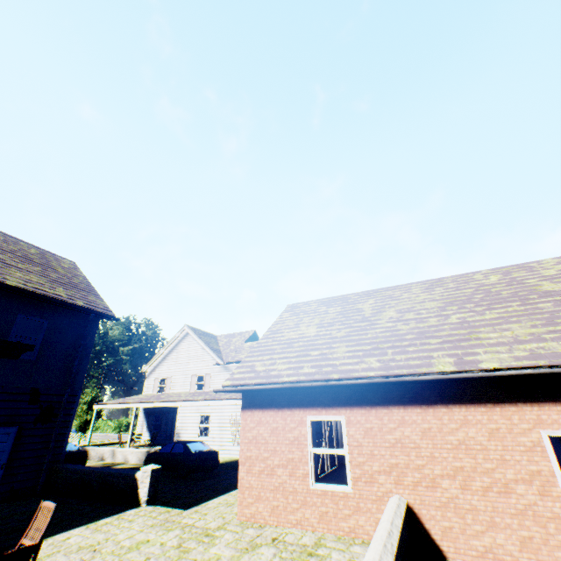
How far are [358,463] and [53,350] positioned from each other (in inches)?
482

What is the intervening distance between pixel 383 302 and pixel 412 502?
6.80 metres

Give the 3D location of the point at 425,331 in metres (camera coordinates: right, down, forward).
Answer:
(4.29, 1.52, 8.30)

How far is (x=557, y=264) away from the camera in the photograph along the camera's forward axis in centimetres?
1017

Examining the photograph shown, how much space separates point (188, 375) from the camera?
1114 inches

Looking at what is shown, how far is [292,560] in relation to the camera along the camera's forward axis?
525cm

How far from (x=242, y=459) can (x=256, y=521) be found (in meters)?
1.41

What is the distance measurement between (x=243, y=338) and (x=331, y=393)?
80.8 ft

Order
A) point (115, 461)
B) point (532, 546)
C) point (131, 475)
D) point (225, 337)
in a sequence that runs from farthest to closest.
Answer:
point (225, 337) → point (115, 461) → point (131, 475) → point (532, 546)

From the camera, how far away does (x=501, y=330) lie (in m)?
7.24

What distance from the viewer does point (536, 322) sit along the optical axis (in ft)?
23.6

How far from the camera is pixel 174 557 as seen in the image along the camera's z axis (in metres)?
5.46

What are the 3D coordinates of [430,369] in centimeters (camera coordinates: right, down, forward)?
(353, 209, 659)

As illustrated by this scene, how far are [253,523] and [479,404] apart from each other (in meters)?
6.13

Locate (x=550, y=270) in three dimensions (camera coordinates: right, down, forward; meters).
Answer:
(9.47, -0.35, 9.83)

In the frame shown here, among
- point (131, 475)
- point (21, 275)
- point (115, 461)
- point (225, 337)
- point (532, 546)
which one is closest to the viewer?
point (532, 546)

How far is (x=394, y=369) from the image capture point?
6.99 metres

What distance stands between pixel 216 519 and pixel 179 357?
24226 millimetres

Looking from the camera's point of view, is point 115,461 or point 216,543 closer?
point 216,543

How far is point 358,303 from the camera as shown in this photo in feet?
39.9

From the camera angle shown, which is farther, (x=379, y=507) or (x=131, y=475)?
(x=131, y=475)

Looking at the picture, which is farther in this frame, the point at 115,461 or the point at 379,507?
the point at 115,461

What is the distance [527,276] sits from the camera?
390 inches
